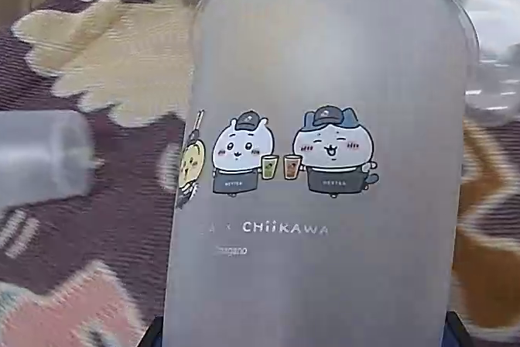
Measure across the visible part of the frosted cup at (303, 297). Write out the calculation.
Actual size: about 6.1 cm
Edge pixels: (167, 282), (444, 314)
Apparent size = sqrt((444 - 167)^2 + (314 - 282)^2) = 279 px
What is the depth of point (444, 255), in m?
0.099
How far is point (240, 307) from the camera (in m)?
0.087
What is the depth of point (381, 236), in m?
0.089
